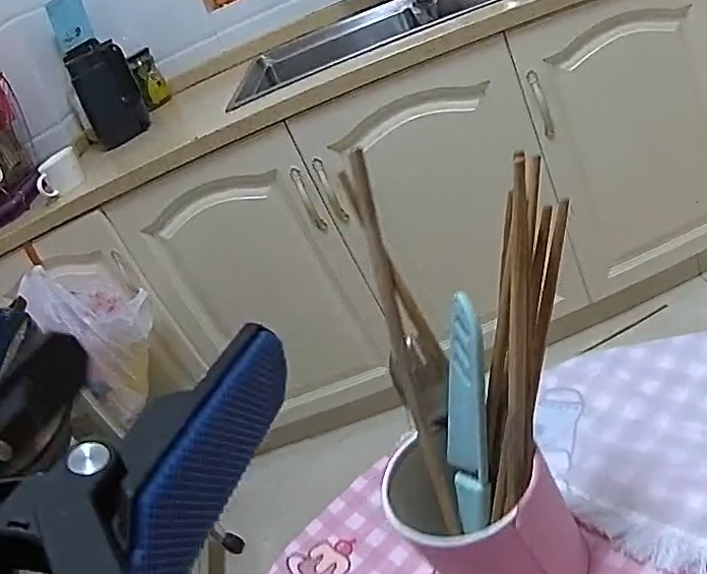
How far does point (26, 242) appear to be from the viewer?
48.63 inches

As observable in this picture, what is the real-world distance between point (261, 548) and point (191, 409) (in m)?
1.399

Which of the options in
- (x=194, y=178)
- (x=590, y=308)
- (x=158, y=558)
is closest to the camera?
(x=158, y=558)

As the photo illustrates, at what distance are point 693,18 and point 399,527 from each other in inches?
44.84

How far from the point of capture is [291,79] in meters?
1.203

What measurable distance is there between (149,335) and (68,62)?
0.646 metres

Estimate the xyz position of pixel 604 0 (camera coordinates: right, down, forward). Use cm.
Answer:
(44.5, -51.9, 98.6)

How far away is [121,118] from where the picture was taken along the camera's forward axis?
1360 millimetres

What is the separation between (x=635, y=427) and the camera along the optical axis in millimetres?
380

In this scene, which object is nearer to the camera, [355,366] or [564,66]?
[564,66]

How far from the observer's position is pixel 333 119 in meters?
1.111

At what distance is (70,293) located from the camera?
1222mm

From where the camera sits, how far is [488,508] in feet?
1.015

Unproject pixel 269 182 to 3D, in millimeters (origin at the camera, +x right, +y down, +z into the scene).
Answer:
(-161, -190, 1175)

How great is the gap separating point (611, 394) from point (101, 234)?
108.5 cm

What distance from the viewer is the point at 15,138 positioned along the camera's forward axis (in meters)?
1.382

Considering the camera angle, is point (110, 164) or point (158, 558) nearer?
point (158, 558)

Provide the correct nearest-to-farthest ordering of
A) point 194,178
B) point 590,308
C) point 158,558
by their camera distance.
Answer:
point 158,558
point 194,178
point 590,308

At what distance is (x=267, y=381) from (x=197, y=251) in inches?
46.36

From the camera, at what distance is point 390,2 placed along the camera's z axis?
143.2 centimetres

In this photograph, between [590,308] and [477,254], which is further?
[590,308]

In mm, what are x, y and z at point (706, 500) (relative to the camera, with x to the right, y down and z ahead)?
(193, 137, 314)

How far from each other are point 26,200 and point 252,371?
1415 mm
